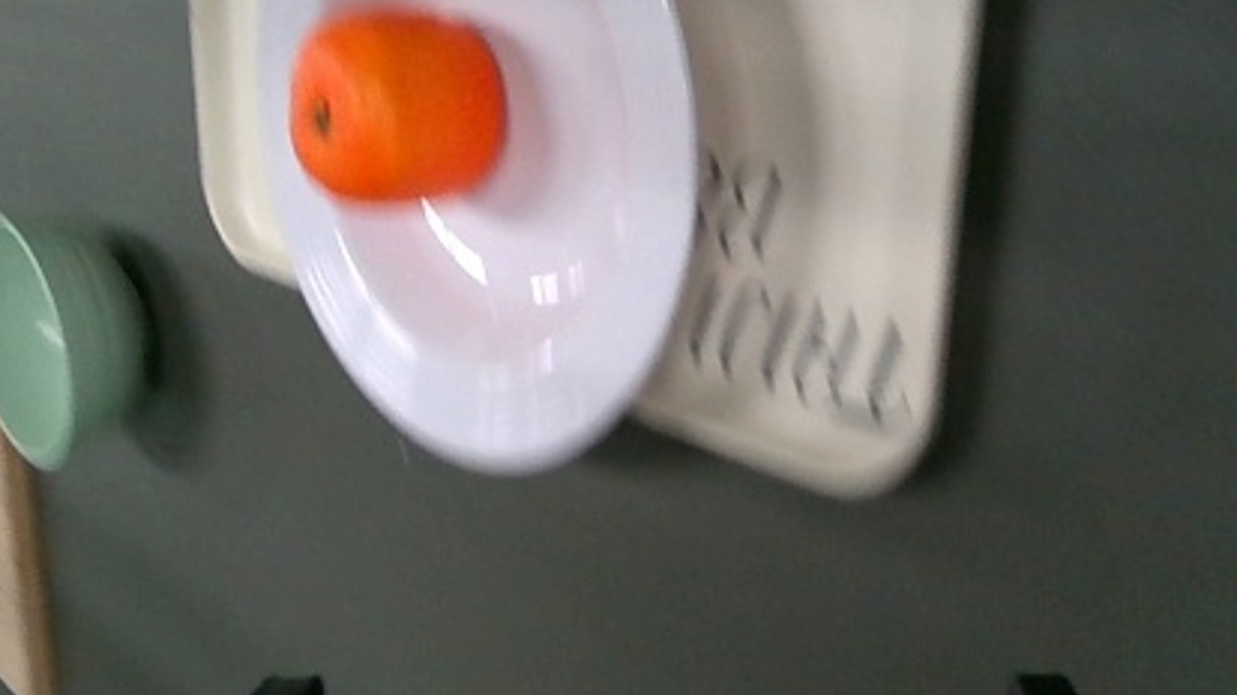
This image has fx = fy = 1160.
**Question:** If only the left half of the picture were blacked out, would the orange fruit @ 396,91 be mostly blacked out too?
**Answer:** yes

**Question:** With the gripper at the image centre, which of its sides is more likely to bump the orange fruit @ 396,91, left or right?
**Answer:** left

